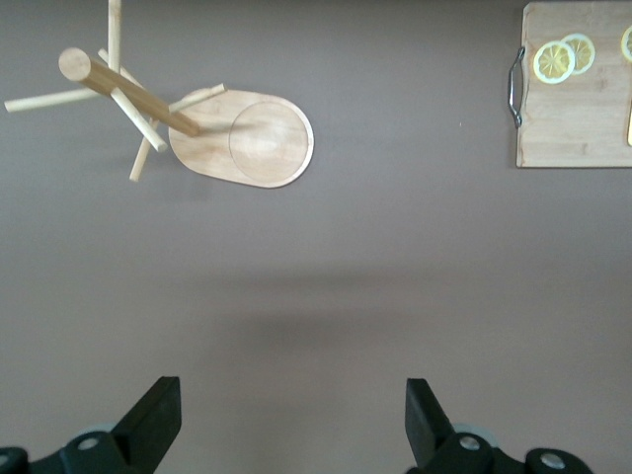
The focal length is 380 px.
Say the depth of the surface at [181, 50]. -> The scene depth at the surface at [181, 50] is 56.6 cm.
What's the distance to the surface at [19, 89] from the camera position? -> From the viewpoint of this photo, the surface at [19, 89] is 56.9 cm away.
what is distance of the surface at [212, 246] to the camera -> Measured from the camera, the surface at [212, 246] is 60.1 cm away.
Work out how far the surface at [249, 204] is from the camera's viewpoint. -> The surface at [249, 204] appears at a camera distance of 59.5 cm.
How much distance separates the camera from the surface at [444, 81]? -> The range from the camera to the surface at [444, 81] is 57.8 cm.
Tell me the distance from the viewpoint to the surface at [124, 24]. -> The estimated depth of the surface at [124, 24] from the camera is 56.1 cm.
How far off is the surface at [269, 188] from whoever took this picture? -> The distance from the camera to the surface at [269, 188] is 58.7 cm.
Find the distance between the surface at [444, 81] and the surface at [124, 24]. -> The surface at [444, 81] and the surface at [124, 24] are 48.5 cm apart.
